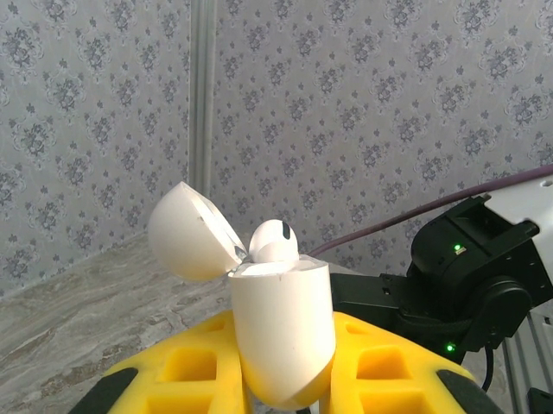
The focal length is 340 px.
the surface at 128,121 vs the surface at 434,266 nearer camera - The surface at 434,266.
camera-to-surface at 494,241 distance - 20 cm.
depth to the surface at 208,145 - 85 cm.
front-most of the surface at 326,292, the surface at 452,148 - The surface at 326,292.
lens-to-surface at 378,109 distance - 65 cm.
